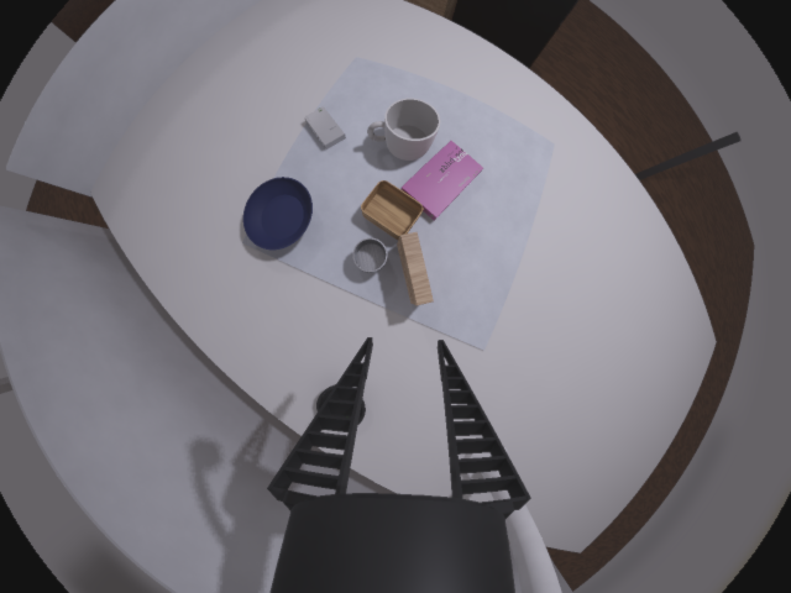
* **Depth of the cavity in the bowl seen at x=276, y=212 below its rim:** 2.7 cm
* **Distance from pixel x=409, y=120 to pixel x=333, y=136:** 13.4 cm
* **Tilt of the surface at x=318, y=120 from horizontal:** 1 deg
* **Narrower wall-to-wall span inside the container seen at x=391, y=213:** 5.8 cm
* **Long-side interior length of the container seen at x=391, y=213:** 7.7 cm
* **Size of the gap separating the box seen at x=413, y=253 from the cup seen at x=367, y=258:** 2.0 cm
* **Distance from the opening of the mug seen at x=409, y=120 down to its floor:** 7.2 cm
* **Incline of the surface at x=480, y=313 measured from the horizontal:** 0 deg
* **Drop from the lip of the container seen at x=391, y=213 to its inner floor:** 3.3 cm
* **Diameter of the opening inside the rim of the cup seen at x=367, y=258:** 4.6 cm
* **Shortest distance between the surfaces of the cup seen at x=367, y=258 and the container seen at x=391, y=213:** 2.2 cm
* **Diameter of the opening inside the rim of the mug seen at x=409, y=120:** 7.8 cm
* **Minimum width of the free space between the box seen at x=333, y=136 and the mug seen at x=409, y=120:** 4.5 cm
